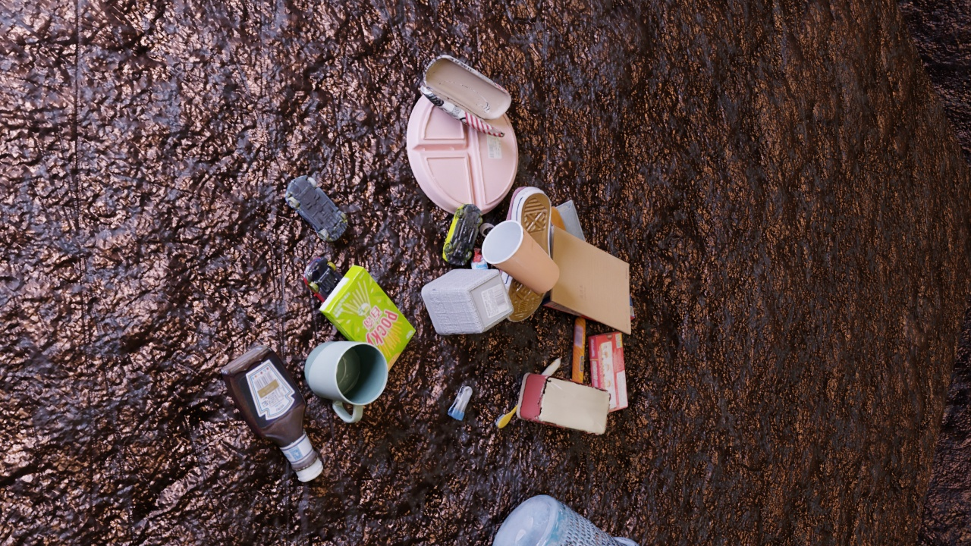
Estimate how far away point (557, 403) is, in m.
1.197
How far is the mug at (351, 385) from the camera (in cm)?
97.1
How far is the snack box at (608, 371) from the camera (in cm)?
137.3
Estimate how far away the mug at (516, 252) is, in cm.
111.5
